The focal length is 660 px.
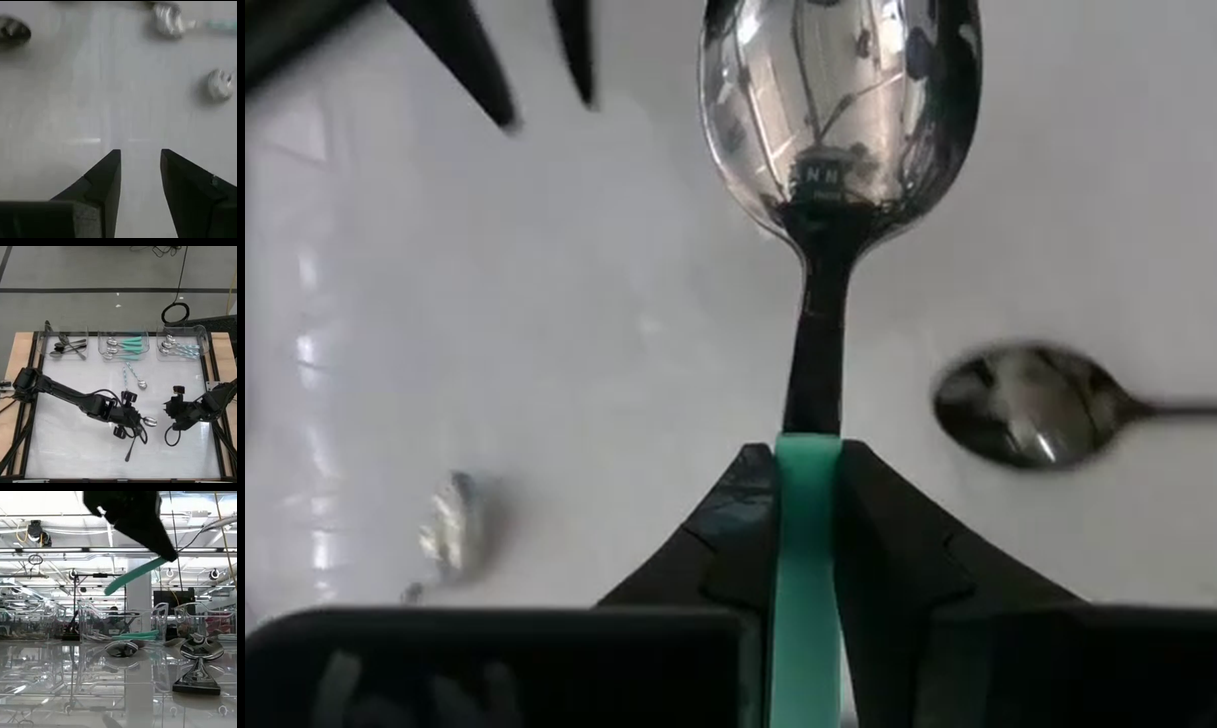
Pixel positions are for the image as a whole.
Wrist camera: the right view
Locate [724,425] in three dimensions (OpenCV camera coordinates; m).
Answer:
(-0.003, 0.023, 0.243)

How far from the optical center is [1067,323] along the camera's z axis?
20.4 centimetres

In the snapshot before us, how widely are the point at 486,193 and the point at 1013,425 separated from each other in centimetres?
26.1

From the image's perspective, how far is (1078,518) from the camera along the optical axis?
191 mm

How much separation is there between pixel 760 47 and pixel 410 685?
0.077 meters

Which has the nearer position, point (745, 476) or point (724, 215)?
point (745, 476)

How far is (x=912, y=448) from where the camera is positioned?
0.215m

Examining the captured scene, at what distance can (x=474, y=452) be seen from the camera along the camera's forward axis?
28.6cm

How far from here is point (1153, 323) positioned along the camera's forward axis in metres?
0.195

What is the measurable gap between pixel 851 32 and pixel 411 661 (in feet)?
0.260

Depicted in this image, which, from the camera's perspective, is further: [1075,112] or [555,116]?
[555,116]

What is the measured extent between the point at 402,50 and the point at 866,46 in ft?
1.255

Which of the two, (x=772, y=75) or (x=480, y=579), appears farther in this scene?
(x=480, y=579)

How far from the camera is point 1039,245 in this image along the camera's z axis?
21.3 centimetres

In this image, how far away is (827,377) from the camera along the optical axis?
0.085m

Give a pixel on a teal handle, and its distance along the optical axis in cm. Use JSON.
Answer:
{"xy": [803, 514], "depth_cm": 8.3}

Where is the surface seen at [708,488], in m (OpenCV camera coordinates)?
(-0.009, 0.046, 0.240)

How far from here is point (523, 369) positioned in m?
0.286
